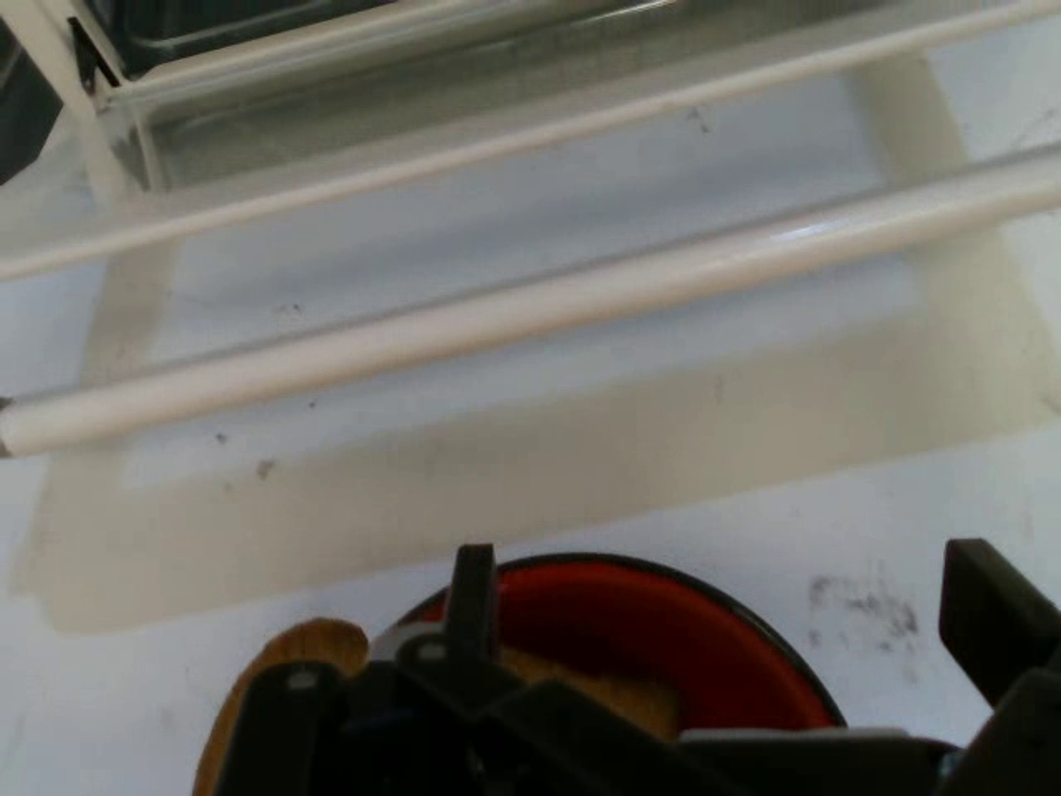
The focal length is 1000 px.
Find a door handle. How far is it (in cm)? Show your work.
Position in the image: (547, 315)
Edges: (526, 284), (538, 334)
Span in the image = √((538 − 526)² + (334 − 284)²) = 51 px
True span ≈ 1.4 cm
Distance = focal length × true span ÷ span in the image = 1000 × 1.4 ÷ 51 = 27.5 cm
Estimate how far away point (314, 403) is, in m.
0.432
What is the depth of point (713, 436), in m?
0.383
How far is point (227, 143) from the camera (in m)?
0.538
